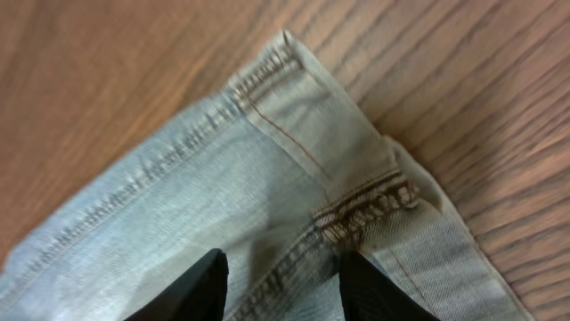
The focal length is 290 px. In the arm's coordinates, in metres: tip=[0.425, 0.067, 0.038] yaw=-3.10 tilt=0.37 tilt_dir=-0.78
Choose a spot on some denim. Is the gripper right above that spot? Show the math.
Denim: pixel (268, 178)
Spot straight below the gripper: (307, 216)
Gap right in the picture ≈ -0.019 m
Gap up in the picture ≈ 0.018 m
Picture right, in the arm's axes = (cos(yaw), sin(yaw)) = (cos(-3.10), sin(-3.10)) = (-0.999, -0.042)
Picture up, in the arm's axes = (-sin(yaw), cos(yaw)) = (0.042, -0.999)
Move = gap right * picture right + gap up * picture up = -0.019 * (-0.999, -0.042) + 0.018 * (0.042, -0.999) = (0.020, -0.017) m
Goal = tip + move = (0.425, 0.067) + (0.020, -0.017) = (0.445, 0.050) m
Length of the move = sqrt(0.020^2 + (-0.017)^2) = 0.026 m
Lined up (within 0.02 m)? 0.026 >= 0.02, so no
